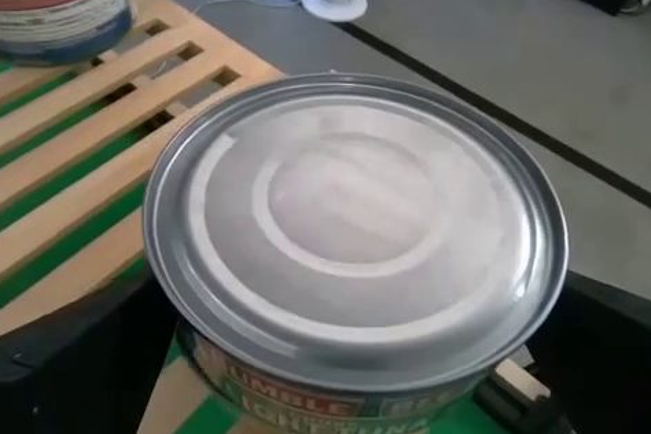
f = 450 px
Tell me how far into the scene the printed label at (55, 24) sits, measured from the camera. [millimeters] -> 194
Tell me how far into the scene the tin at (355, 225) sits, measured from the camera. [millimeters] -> 93
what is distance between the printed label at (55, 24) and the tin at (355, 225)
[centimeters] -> 17.6
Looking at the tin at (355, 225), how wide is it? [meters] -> 0.088
